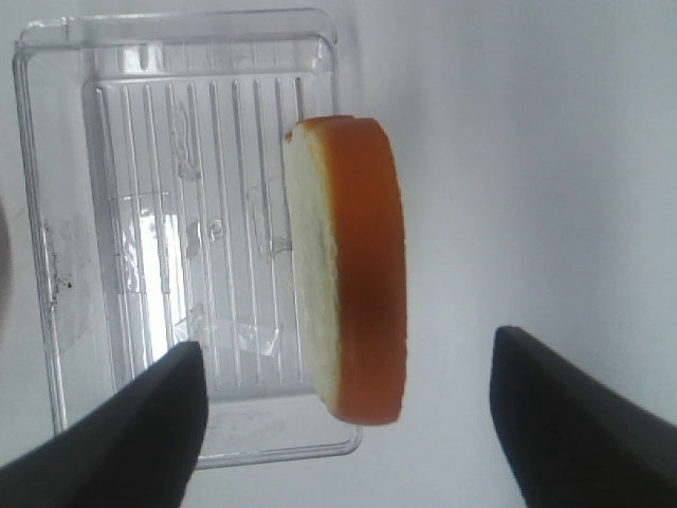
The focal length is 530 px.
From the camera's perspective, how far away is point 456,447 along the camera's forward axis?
0.987 ft

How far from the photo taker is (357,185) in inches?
5.47

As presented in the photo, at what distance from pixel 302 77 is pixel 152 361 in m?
0.169

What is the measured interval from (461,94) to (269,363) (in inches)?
7.02

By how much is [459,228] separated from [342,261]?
0.165 m

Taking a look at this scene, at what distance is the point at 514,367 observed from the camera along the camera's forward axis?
0.343 ft

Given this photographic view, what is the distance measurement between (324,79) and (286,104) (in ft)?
0.078

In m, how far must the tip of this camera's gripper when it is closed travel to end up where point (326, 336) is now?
0.048

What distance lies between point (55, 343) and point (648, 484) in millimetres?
283

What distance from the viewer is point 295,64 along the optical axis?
0.903 ft

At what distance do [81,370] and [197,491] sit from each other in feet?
0.296

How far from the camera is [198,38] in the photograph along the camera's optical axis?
10.43 inches

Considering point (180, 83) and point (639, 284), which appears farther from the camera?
point (639, 284)

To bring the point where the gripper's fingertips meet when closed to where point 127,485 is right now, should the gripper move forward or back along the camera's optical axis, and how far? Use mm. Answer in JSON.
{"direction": "back", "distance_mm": 41}

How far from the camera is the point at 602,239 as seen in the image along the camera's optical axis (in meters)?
0.297

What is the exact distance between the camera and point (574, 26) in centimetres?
28.7

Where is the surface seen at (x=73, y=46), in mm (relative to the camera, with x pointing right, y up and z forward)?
(-111, 79, 223)

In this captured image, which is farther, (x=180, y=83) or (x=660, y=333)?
(x=660, y=333)

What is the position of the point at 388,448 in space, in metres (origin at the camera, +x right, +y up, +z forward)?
(0.028, -0.119, 0.298)

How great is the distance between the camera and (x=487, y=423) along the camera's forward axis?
0.301 metres

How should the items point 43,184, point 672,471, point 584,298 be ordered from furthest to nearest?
point 584,298
point 43,184
point 672,471

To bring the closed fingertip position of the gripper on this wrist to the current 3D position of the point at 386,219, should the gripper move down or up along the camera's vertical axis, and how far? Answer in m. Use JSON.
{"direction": "up", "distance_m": 0.035}

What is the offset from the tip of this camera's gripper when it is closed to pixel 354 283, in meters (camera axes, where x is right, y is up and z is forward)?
(0.004, 0.018, 0.021)

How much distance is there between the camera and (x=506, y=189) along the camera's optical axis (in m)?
0.291

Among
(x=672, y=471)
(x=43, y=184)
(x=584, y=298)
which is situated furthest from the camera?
(x=584, y=298)

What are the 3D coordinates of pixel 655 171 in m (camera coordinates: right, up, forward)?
(0.176, 0.035, 0.297)

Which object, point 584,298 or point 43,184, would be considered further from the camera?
point 584,298
